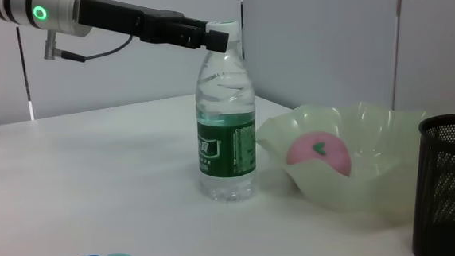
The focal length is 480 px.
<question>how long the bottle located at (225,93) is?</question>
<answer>About 176 millimetres.</answer>
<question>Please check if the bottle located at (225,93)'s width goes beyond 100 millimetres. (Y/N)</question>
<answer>N.</answer>
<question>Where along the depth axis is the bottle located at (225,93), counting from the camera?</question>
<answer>About 458 millimetres.</answer>
